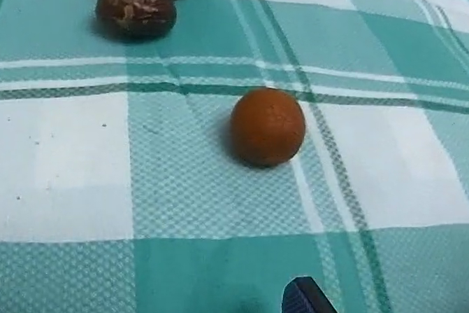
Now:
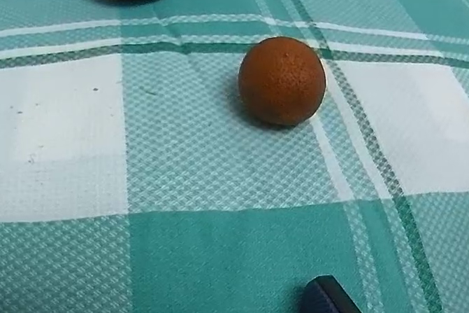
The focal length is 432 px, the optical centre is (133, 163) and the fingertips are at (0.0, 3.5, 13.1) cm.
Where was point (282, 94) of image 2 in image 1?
[267, 140]
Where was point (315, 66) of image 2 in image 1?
[297, 116]
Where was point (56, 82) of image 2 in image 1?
[69, 116]
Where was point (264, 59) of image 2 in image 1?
[253, 108]
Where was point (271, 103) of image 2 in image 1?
[257, 147]
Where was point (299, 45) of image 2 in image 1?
[285, 96]
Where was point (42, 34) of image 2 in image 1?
[55, 68]
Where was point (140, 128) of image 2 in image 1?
[144, 164]
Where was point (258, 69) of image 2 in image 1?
[248, 117]
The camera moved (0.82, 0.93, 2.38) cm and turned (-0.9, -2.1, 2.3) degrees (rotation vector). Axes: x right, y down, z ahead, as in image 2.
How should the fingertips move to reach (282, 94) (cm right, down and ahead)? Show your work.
Match in image 1: (267, 140)
Lens distortion: too large to triangulate
Depth ≈ 13.6 cm
Right of the camera ≈ 4.9 cm
Down from the camera ≈ -2.3 cm
Offset = (right, down, depth) - fingertips = (4.9, -2.3, 13.6) - (0.0, 3.5, 13.1) = (4.9, -5.8, 0.5) cm
Would closing now pinch that exact spot? no
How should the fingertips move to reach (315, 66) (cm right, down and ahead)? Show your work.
Match in image 1: (297, 116)
Lens distortion: too large to triangulate
Depth ≈ 13.8 cm
Right of the camera ≈ 6.3 cm
Down from the camera ≈ -3.4 cm
Offset = (right, down, depth) - fingertips = (6.3, -3.4, 13.8) - (0.0, 3.5, 13.1) = (6.3, -6.9, 0.7) cm
Would closing now pinch that exact spot? no
